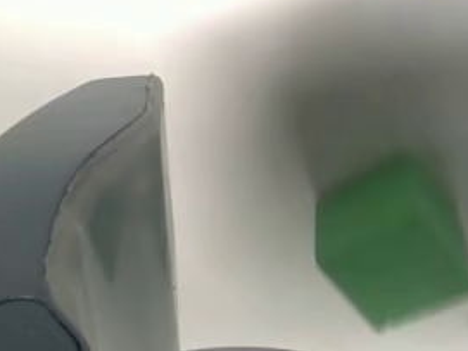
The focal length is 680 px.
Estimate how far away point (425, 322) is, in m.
0.293
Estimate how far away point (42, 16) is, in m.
0.246
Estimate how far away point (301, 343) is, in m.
0.315
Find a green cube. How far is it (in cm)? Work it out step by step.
Location: (391, 242)
Endpoints: (364, 173), (414, 315)
Size in the image = √((414 - 364)² + (315 - 173)²) = 151 px
Physical size ≈ 5.3 cm
Distance from the camera = focal length · physical size / size in the image = 680 · 5.3 / 151 = 23.9 cm
